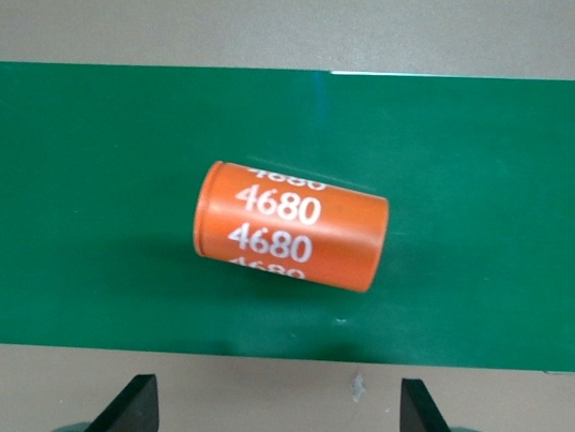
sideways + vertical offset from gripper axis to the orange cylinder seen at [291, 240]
The in-plane displacement from the gripper axis to the orange cylinder seen at [291, 240] amounts to 3 mm to the right and 57 mm up.
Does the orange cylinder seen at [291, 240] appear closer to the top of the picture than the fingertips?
Yes.
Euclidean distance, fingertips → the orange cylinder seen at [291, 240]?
About 59 mm from the orange cylinder seen at [291, 240].
